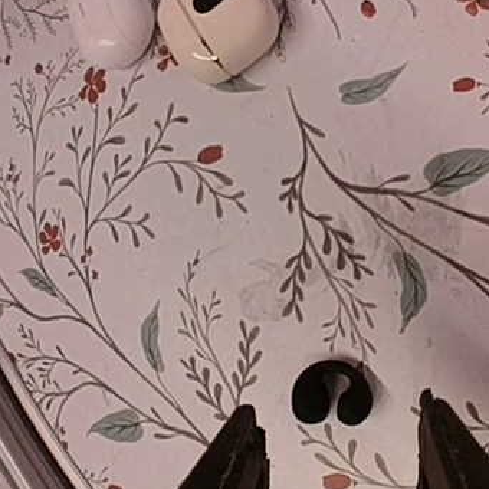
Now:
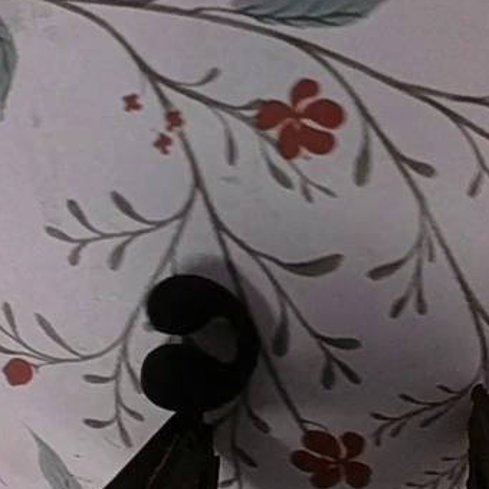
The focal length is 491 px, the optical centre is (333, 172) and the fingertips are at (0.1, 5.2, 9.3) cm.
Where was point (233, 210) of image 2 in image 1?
out of view
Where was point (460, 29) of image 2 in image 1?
out of view
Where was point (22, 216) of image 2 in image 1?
[395, 395]
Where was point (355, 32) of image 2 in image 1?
out of view
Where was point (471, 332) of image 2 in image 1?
out of view
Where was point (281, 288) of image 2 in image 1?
out of view
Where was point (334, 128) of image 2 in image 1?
out of view
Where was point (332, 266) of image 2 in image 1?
out of view
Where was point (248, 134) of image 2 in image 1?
out of view
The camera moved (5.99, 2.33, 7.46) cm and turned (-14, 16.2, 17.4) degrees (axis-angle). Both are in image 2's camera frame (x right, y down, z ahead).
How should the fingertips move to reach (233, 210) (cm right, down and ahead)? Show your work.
Match in image 1: out of view, so can't triangulate
Estimated depth ≈ 9.2 cm
Right of the camera = (x − centre x) × depth ÷ focal length = (233 − 333) × 9.2 ÷ 491 = -1.9 cm
Down from the camera = (y − centre y) × depth ÷ focal length = (210 − 172) × 9.2 ÷ 491 = 0.7 cm
From the fingertips = (right, down, depth) − fingertips = (-1.9, 0.7, 9.2) − (0.1, 5.2, 9.3) = (-2.0, -4.5, -0.1) cm
Would the fingertips close on that exact spot? no
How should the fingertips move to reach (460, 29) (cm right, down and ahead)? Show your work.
Match in image 1: out of view, so can't triangulate
Estimated depth ≈ 8.9 cm
Right of the camera = (x − centre x) × depth ÷ focal length = (460 − 333) × 8.9 ÷ 491 = 2.3 cm
Down from the camera = (y − centre y) × depth ÷ focal length = (29 − 172) × 8.9 ÷ 491 = -2.6 cm
From the fingertips = (right, down, depth) − fingertips = (2.3, -2.6, 8.9) − (0.1, 5.2, 9.3) = (2.2, -7.8, -0.4) cm
Would the fingertips close on that exact spot? no
